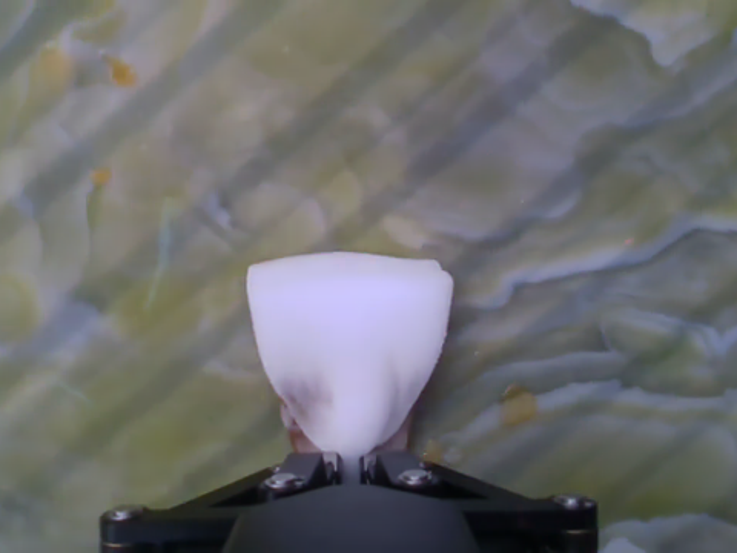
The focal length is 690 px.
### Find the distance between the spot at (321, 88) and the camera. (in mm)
245 millimetres

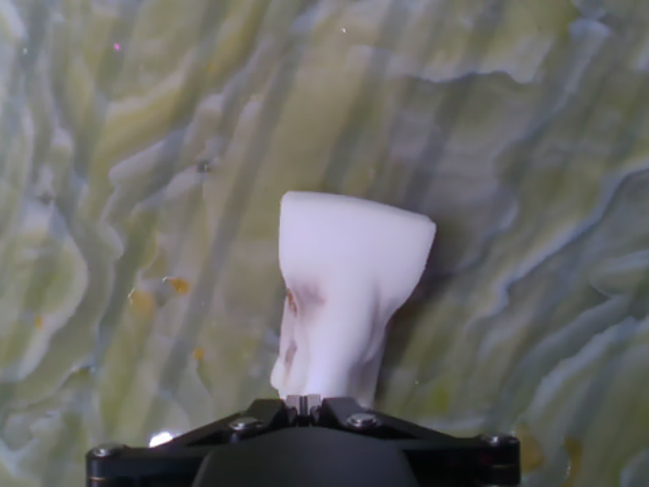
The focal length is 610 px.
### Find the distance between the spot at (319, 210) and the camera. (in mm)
260 millimetres

